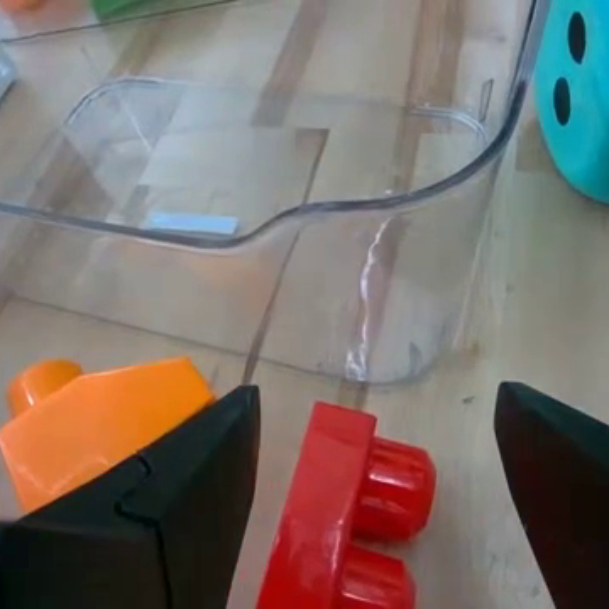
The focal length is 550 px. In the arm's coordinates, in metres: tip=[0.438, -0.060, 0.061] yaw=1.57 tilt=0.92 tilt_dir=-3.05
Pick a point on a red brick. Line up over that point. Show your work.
Red brick: at (352, 506)
Spot straight below the gripper: (391, 475)
Gap right in the picture: about -0.010 m
Gap up in the picture: about -0.009 m
Picture right, in the arm's axes = (cos(yaw), sin(yaw)) = (cos(1.57), sin(1.57)) = (0.001, 1.000)
Picture up, in the arm's axes = (-sin(yaw), cos(yaw)) = (-1.000, 0.001)
Move = gap right * picture right + gap up * picture up = -0.010 * (0.001, 1.000) + (-0.009) * (-1.000, 0.001) = (0.009, -0.010) m
Goal = tip + move = (0.438, -0.060) + (0.009, -0.010) = (0.447, -0.070) m
Length of the move = sqrt(0.009^2 + (-0.010)^2) = 0.013 m
Lined up before moving (within 0.02 m)? 0.013 < 0.02, so yes
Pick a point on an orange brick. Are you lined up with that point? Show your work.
Orange brick: at (107, 415)
Spot straight below the gripper: (391, 475)
Gap right in the picture: about -0.086 m
Gap up in the picture: about 0.021 m
Picture right, in the arm's axes = (cos(yaw), sin(yaw)) = (cos(1.57), sin(1.57)) = (0.001, 1.000)
Picture up, in the arm's axes = (-sin(yaw), cos(yaw)) = (-1.000, 0.001)
Move = gap right * picture right + gap up * picture up = -0.086 * (0.001, 1.000) + 0.021 * (-1.000, 0.001) = (-0.021, -0.086) m
Goal = tip + move = (0.438, -0.060) + (-0.021, -0.086) = (0.417, -0.146) m
Length of the move = sqrt((-0.021)^2 + (-0.086)^2) = 0.089 m
Lined up (within 0.02 m)? 0.089 >= 0.02, so no
